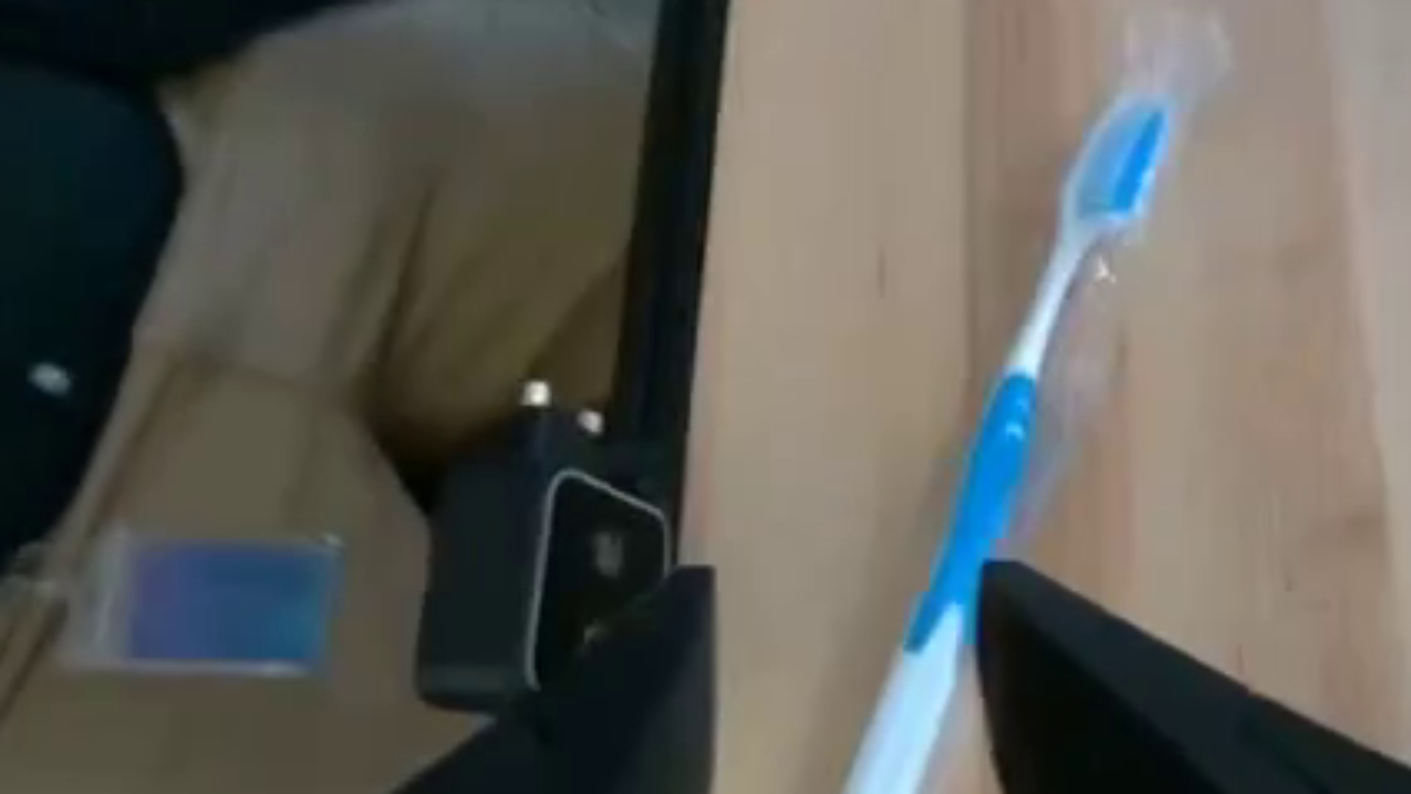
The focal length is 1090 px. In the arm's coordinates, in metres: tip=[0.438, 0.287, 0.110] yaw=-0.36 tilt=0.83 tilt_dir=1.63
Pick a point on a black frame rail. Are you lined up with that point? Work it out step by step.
Black frame rail: pixel (688, 244)
Going straight down, the gripper lands at: (1054, 733)
Gap right in the image ≈ -0.074 m
Gap up in the image ≈ 0.117 m
Image right, in the arm's axes = (cos(yaw), sin(yaw)) = (cos(-0.36), sin(-0.36)) = (0.936, -0.352)
Image up, in the arm's axes = (-sin(yaw), cos(yaw)) = (0.352, 0.936)
Move = gap right × image right + gap up × image up = -0.074 × (0.936, -0.352) + 0.117 × (0.352, 0.936) = (-0.028, 0.136) m
Target = tip + move = (0.438, 0.287) + (-0.028, 0.136) = (0.410, 0.423) m
Length of the move = √((-0.028)² + 0.136²) = 0.139 m
Lined up (within 0.02 m)? 0.139 ≥ 0.02, so no
